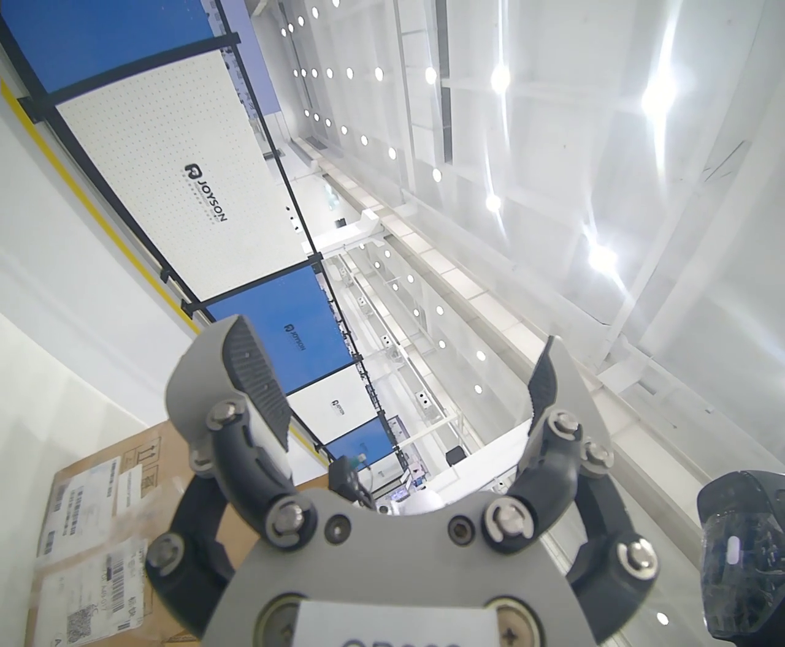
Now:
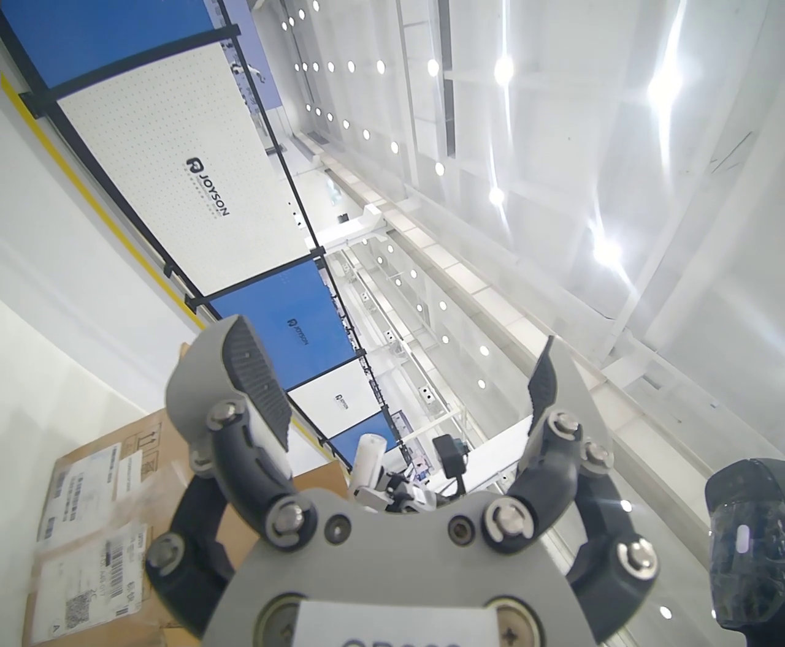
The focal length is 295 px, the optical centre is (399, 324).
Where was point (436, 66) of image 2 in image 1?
[434, 74]
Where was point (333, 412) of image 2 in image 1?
[330, 418]
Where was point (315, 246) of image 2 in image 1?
[312, 251]
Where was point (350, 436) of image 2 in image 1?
[346, 442]
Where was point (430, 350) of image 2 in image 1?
[426, 355]
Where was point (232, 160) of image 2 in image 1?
[230, 167]
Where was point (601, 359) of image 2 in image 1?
[596, 365]
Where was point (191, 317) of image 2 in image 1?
[188, 323]
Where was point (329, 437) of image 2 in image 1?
[324, 443]
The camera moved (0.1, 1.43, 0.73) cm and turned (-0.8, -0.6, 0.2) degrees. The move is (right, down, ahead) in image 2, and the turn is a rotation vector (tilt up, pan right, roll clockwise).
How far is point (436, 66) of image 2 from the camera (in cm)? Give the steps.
Same point in image 1: (434, 74)
Lens distortion: too large to triangulate
Depth by eye: about 509.0 cm
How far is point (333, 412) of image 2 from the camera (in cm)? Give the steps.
Same point in image 1: (330, 418)
Lens distortion: small
Corrected for the turn = (330, 418) rotated by (0.8, 0.6, -0.2) degrees = (334, 413)
Parallax in x = 334 - 333 = 1 px, too small to triangulate
Depth by eye: about 417.3 cm
